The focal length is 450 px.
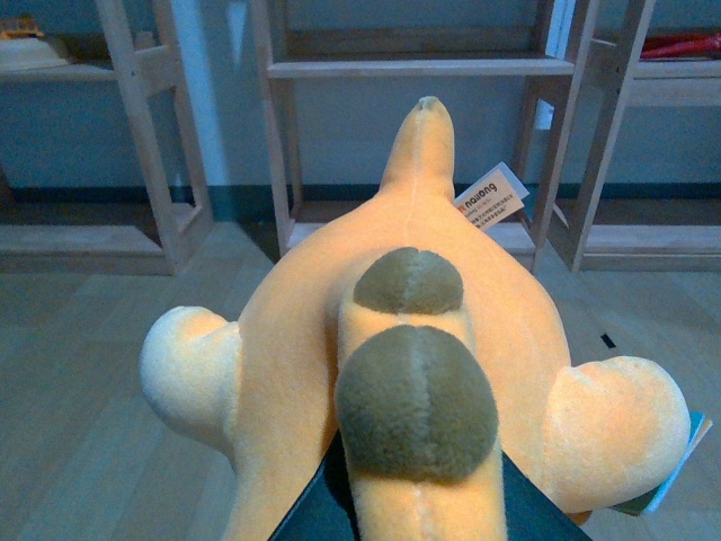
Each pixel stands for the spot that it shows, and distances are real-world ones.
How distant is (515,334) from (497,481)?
0.077 m

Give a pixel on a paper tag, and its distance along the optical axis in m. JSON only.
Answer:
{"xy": [492, 205], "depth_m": 0.212}

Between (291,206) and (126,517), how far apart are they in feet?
2.935

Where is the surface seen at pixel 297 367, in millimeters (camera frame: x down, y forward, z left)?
(25, 119, 17)

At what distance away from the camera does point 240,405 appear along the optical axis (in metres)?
0.131

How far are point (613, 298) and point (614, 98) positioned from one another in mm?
434

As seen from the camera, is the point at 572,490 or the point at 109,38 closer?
the point at 572,490

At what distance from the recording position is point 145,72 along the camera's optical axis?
1.031 meters

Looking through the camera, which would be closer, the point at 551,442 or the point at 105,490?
the point at 551,442

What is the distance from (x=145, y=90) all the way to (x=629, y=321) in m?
1.178

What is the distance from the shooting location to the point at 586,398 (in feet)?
0.439

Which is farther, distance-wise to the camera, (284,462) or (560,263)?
(560,263)

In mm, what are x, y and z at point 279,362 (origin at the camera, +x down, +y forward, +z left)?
(24, 125, 22)

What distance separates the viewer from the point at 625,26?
2.965 ft

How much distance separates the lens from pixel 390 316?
3.00 inches

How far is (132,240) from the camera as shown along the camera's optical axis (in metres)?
1.166

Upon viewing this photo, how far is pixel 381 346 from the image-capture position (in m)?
0.066

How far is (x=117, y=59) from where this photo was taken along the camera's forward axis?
0.915 m
